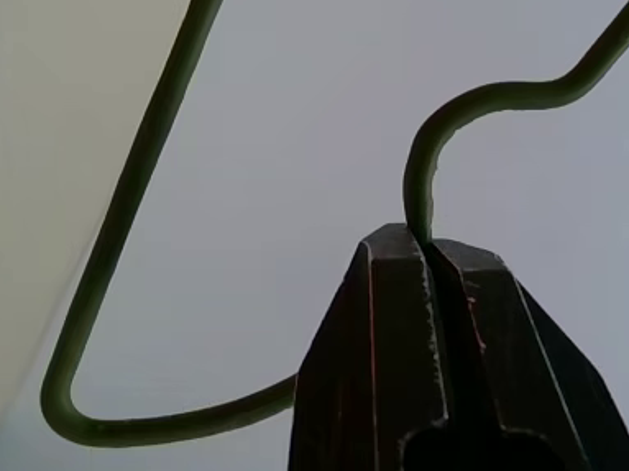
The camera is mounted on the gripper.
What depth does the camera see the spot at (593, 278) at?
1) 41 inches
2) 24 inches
2
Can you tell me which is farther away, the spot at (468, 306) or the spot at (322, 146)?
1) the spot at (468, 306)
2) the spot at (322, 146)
2
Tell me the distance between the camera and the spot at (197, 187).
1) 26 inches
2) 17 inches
1
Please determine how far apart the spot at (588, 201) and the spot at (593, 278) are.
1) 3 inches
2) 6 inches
1
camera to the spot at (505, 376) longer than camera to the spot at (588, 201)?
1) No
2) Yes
1
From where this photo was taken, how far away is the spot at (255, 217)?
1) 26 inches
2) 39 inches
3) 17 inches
1
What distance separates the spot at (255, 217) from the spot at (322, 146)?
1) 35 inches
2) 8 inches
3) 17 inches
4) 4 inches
4
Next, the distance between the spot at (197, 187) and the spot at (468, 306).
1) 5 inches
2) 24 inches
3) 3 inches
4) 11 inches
2
